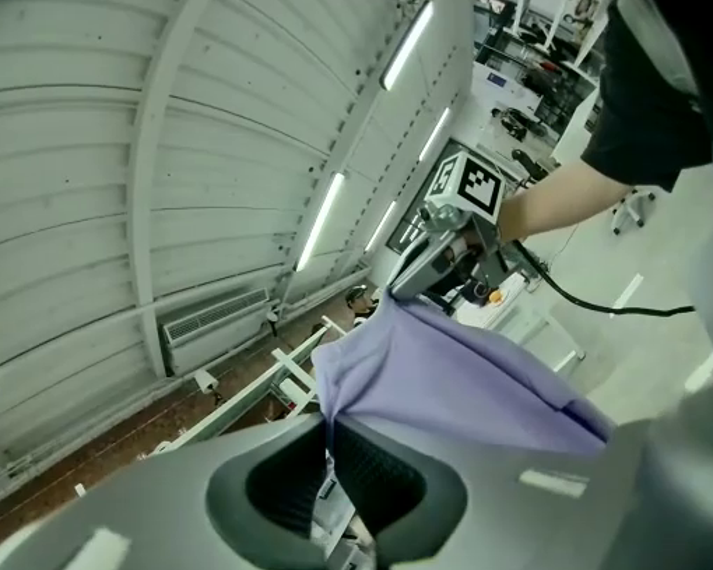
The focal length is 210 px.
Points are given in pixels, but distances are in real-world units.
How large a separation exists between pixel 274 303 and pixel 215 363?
1.20 m

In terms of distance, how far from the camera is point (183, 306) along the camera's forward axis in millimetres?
1634

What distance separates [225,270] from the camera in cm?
194.7

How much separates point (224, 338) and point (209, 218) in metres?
1.34

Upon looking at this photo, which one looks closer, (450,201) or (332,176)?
(450,201)

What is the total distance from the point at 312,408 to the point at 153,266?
2.23m

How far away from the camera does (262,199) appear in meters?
1.83

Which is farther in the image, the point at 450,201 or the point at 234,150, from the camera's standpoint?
the point at 234,150

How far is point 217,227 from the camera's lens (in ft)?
5.11

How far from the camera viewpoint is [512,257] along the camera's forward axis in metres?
0.26

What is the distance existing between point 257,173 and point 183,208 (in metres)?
0.70

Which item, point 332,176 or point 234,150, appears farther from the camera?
point 332,176

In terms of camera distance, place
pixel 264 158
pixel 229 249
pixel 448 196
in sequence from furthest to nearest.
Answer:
pixel 229 249
pixel 264 158
pixel 448 196

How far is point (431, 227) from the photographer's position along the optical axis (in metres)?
0.28

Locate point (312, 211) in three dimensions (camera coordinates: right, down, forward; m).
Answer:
(-0.520, -0.908, 2.493)

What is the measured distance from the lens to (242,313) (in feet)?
6.98

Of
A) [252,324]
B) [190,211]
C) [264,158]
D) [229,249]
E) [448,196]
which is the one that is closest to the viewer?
[448,196]

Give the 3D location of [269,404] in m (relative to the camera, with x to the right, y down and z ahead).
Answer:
(-0.967, 1.355, 2.013)

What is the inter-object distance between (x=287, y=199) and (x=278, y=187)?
0.687ft

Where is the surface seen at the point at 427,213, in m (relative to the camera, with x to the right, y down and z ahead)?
(0.098, -0.100, 0.287)

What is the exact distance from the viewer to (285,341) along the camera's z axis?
9.550ft

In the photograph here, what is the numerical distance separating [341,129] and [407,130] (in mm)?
2048

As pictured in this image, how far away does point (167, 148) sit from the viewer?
2.810 feet
